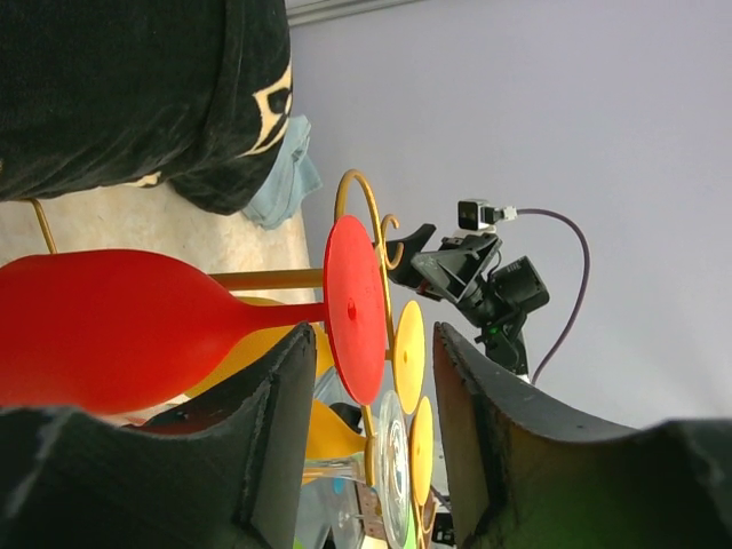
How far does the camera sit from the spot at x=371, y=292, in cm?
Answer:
21.4 cm
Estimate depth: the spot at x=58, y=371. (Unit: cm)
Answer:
18.8 cm
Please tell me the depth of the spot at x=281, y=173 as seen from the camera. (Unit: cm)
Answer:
79.3 cm
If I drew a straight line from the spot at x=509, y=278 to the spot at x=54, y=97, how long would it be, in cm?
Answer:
53.3 cm
